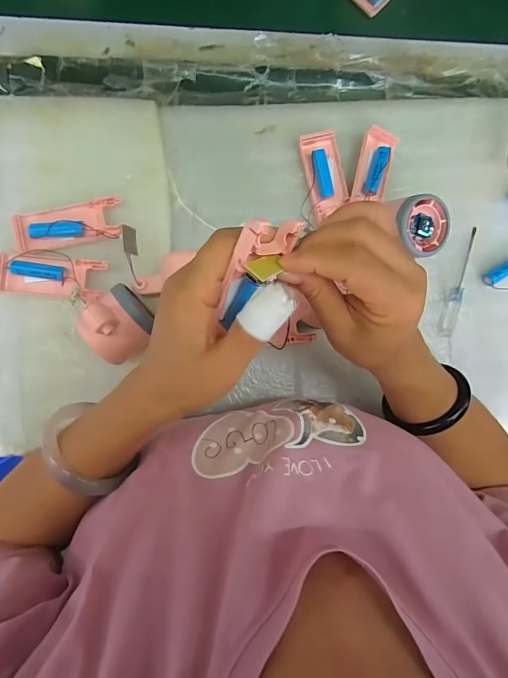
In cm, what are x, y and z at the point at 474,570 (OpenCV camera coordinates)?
(11.3, 11.9, 21.0)

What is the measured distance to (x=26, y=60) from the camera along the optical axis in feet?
1.19

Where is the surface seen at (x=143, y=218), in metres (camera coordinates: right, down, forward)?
(-0.111, -0.122, 0.372)

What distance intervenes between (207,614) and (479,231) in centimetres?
42.5

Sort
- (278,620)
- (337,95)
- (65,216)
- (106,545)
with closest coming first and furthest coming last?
(278,620) < (106,545) < (65,216) < (337,95)

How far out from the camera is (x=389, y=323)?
224mm

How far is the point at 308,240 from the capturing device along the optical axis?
0.23 m

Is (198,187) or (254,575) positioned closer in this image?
(254,575)

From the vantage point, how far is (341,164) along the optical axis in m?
0.40

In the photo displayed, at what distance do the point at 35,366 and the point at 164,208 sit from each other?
0.20 meters

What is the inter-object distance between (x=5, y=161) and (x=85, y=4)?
0.24 m

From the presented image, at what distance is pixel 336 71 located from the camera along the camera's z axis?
394 mm

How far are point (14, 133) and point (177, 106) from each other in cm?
16.3

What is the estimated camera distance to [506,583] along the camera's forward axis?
8.10 inches

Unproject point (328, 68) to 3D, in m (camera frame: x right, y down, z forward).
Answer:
(0.079, -0.287, 0.392)

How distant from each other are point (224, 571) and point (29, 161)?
0.39 m

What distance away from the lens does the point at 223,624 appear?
0.604 feet

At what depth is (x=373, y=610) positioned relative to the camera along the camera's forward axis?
19.9 centimetres

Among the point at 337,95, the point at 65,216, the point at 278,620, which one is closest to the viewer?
the point at 278,620

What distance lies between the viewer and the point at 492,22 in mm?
499

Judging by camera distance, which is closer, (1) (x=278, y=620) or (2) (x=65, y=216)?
(1) (x=278, y=620)

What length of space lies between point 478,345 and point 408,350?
0.690 ft
